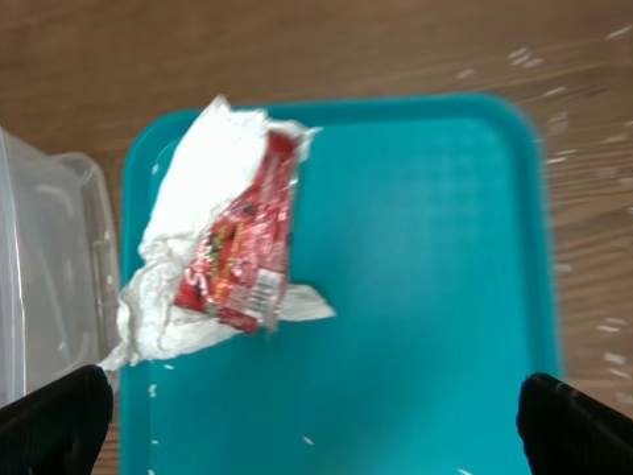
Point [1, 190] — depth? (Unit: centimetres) 23.1cm
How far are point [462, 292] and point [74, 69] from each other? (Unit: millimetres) 352mm
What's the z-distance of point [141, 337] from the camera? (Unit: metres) 0.279m
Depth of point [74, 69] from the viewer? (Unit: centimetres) 34.7cm
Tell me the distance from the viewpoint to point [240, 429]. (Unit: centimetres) 30.5cm
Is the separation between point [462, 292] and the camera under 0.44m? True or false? true
